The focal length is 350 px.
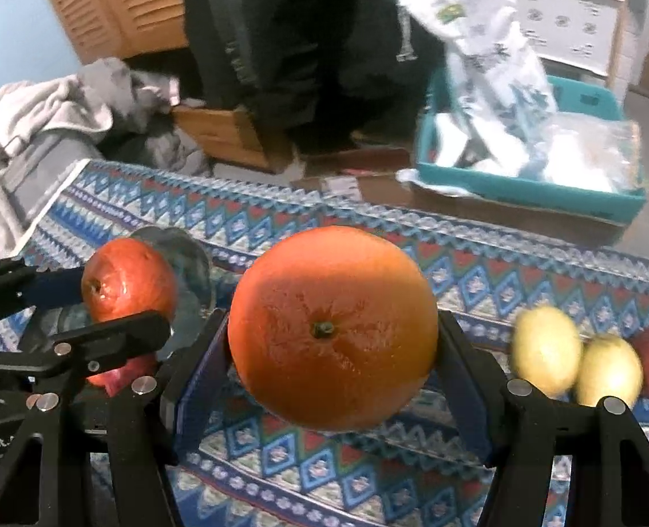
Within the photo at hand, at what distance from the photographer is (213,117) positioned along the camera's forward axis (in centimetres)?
87.0

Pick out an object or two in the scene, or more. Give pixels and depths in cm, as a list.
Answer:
- large orange (331, 328): 8.8 cm

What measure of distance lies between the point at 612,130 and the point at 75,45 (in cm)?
149.1

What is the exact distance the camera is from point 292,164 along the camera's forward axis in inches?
39.36

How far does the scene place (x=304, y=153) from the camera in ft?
2.828

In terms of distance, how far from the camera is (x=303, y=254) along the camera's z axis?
0.331 ft

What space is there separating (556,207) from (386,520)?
42.0cm

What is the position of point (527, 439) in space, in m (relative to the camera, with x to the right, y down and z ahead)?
(0.041, 0.038, 0.058)

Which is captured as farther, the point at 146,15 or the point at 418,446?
the point at 146,15

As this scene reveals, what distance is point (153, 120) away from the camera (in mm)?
889

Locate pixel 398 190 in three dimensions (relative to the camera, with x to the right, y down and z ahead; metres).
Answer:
(0.149, -0.147, 0.692)

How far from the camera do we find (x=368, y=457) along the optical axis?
0.863ft

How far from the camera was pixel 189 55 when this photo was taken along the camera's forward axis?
89.4cm

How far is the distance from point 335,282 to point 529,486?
6.8 cm

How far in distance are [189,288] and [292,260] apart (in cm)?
30.7

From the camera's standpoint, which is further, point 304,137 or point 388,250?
point 304,137

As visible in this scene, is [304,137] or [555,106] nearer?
[555,106]

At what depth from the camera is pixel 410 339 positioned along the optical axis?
3.68 inches
